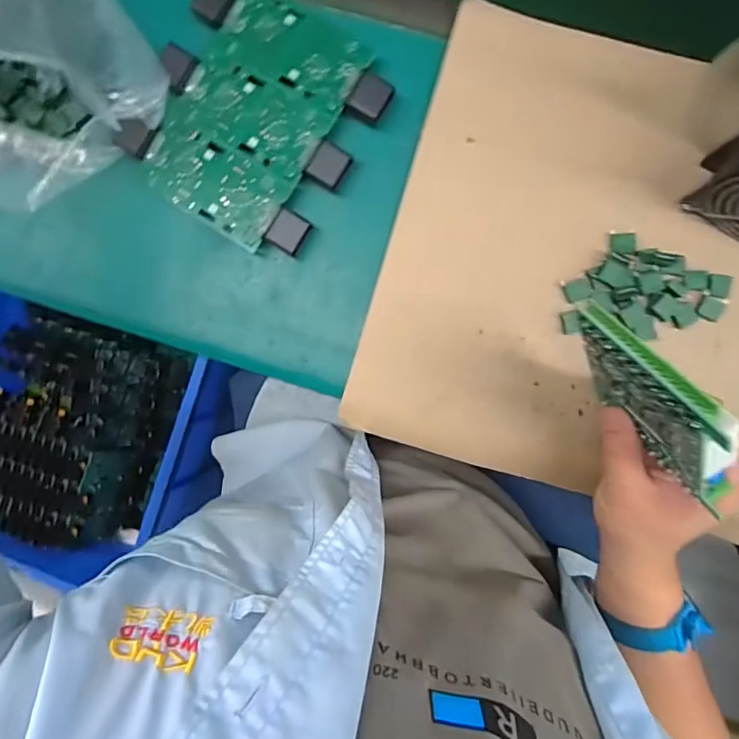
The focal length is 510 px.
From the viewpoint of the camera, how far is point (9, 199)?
43.3 cm

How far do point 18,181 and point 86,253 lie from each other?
0.260ft

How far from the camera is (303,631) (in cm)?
22.1

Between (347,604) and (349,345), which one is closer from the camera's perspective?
(347,604)

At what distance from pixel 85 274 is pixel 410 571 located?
364 millimetres

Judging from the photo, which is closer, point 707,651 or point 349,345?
point 349,345

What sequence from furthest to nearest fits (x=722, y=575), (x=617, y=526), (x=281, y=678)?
(x=722, y=575), (x=617, y=526), (x=281, y=678)

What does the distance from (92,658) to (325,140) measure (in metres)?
0.365

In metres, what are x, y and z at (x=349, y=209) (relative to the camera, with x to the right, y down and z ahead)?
(-0.016, -0.129, 0.411)

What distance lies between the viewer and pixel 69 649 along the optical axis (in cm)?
18.9

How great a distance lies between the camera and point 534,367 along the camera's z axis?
1.338 ft

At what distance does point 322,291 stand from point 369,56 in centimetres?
18.4

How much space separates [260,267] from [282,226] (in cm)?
4.2

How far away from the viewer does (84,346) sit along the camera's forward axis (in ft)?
3.001

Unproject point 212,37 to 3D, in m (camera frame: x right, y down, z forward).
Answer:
(-0.125, -0.263, 0.404)

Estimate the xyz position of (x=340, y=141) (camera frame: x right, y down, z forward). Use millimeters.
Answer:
(-23, -181, 406)

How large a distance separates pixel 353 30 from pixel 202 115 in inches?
5.39

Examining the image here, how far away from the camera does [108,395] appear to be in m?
0.900

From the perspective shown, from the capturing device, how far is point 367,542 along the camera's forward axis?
0.297m

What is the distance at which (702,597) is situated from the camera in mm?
1090

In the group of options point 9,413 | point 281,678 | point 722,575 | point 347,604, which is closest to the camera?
point 281,678

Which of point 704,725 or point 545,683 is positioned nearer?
point 545,683

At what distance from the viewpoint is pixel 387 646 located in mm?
247
